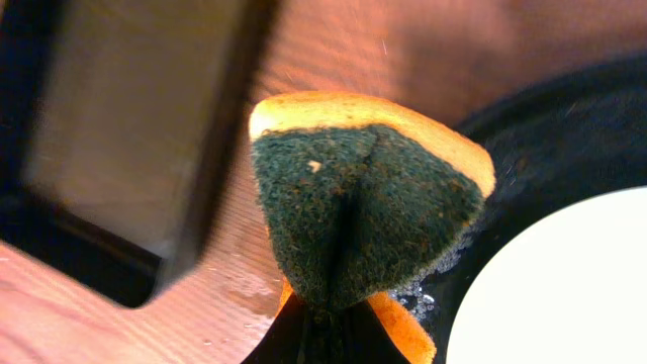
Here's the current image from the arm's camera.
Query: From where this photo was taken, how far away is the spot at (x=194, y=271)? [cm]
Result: roughly 23 centimeters
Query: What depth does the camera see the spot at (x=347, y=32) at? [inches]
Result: roughly 8 inches
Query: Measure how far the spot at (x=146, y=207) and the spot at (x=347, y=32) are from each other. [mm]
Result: roughly 185 millimeters
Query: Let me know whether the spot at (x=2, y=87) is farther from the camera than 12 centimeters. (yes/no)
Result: yes
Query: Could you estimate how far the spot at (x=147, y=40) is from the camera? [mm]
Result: roughly 237 millimeters
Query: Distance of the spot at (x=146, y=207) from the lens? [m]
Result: roughly 0.24 meters
